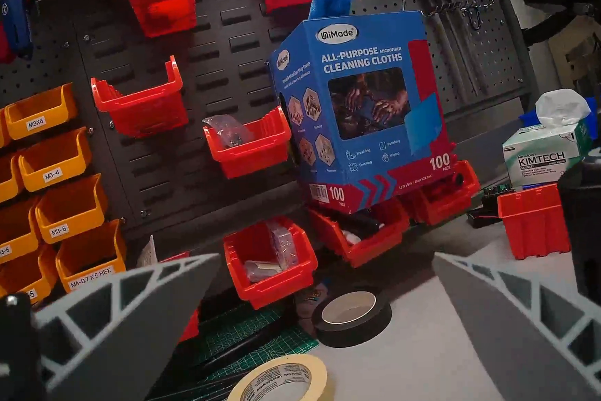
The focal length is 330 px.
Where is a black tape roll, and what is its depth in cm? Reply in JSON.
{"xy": [351, 322], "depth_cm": 41.7}
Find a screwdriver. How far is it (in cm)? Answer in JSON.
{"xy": [430, 9], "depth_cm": 69.4}
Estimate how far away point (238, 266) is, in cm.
41.2
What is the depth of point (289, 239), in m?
0.436
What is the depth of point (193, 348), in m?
0.509
